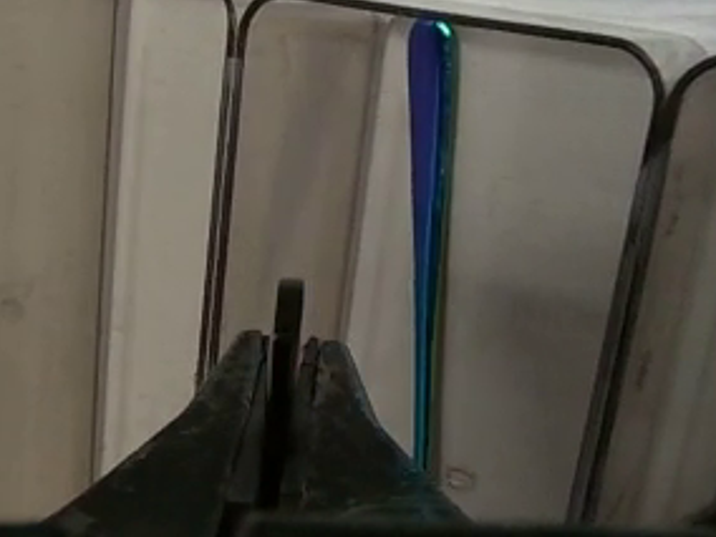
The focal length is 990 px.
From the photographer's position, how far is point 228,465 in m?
0.093

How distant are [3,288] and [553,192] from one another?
182 millimetres

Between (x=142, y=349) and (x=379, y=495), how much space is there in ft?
0.701

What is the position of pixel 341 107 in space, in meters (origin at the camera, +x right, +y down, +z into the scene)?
(-0.004, -0.040, 0.242)

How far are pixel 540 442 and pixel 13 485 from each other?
7.31 inches

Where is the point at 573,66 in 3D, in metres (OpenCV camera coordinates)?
(0.047, -0.044, 0.214)

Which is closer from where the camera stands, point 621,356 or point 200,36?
point 621,356

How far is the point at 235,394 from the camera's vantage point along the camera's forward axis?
116mm

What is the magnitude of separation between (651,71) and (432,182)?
56 mm

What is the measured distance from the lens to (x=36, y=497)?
1.064ft

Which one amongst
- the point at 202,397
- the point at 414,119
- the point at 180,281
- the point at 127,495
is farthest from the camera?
the point at 180,281

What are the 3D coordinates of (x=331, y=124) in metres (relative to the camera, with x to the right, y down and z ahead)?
(-0.007, -0.036, 0.245)

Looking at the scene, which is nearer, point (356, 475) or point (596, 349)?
point (356, 475)

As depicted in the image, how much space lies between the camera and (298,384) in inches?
4.71

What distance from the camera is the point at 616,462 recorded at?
0.751 feet

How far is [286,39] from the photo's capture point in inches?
9.67

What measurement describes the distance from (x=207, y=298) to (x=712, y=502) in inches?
5.44

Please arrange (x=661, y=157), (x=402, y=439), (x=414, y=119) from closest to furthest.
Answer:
(x=661, y=157) → (x=414, y=119) → (x=402, y=439)

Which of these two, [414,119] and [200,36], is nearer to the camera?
[414,119]

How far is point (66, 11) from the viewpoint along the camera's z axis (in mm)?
276

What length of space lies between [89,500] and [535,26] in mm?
160

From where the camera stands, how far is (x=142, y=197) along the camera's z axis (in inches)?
10.93

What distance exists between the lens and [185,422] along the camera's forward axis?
0.106 meters
